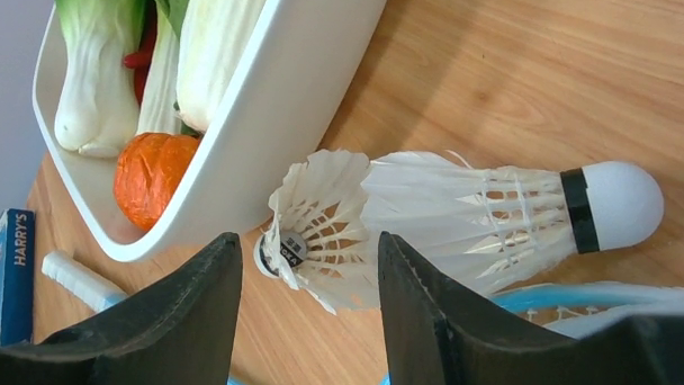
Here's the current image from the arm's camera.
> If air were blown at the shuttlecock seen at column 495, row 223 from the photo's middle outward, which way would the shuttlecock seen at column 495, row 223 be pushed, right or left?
right
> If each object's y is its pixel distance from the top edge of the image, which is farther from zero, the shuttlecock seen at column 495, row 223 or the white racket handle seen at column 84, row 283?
the white racket handle
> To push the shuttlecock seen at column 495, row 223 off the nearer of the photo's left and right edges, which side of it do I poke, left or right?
left
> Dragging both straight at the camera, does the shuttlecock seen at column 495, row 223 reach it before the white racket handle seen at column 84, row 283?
yes
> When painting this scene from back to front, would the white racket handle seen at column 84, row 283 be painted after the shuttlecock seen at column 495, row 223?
no
